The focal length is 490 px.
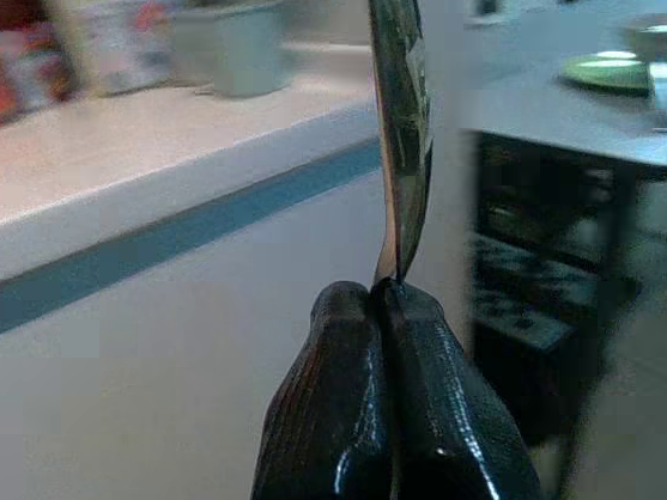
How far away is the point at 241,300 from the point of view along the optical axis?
38.1cm

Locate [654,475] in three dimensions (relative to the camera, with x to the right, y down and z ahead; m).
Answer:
(0.609, 0.429, 0.894)

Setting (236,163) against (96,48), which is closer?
(236,163)

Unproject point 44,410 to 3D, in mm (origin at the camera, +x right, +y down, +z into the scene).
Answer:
(-195, 109, 319)

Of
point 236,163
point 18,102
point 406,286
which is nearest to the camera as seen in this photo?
point 406,286

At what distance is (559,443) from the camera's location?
2.956 ft

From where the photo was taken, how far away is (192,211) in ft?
1.033

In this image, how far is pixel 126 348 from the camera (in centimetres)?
33.9

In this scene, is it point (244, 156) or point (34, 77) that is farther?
point (34, 77)

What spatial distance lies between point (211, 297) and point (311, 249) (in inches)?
3.58

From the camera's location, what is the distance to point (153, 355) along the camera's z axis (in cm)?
35.4

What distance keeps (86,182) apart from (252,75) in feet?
0.690

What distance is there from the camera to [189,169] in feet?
1.012

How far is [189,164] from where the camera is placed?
0.308m

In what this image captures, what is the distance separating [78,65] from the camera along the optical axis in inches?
22.10

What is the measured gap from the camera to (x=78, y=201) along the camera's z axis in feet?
0.902

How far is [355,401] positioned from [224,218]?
11.59 inches

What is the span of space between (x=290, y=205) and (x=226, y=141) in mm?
69

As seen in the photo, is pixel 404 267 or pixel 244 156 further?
pixel 244 156

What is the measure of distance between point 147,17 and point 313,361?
1.952ft

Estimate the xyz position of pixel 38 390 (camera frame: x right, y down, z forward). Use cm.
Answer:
(-19.4, 9.3, 31.1)

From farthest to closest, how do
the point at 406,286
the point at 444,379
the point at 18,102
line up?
1. the point at 18,102
2. the point at 406,286
3. the point at 444,379

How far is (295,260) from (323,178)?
2.76 inches
